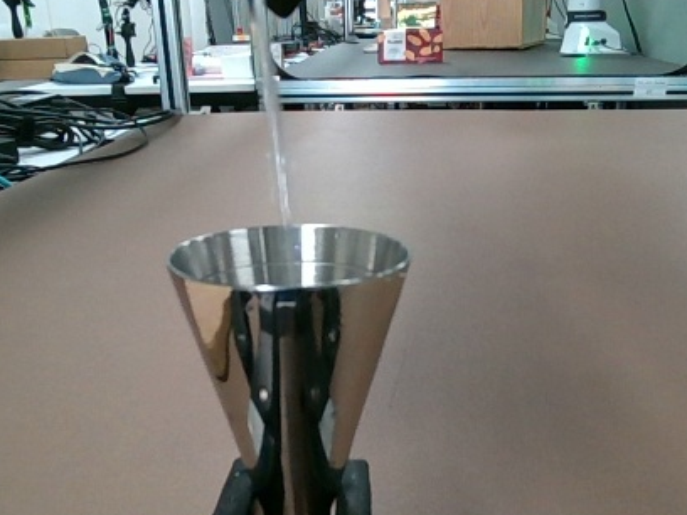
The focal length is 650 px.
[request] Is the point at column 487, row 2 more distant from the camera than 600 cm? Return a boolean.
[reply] False
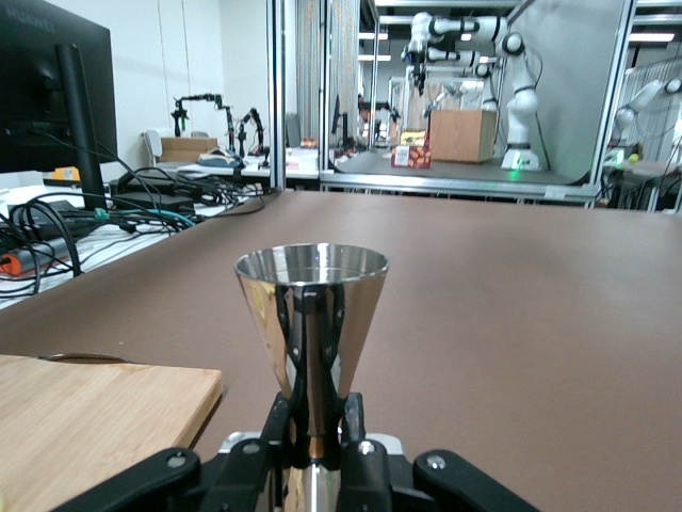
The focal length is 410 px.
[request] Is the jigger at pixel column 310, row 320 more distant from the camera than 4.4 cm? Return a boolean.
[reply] True
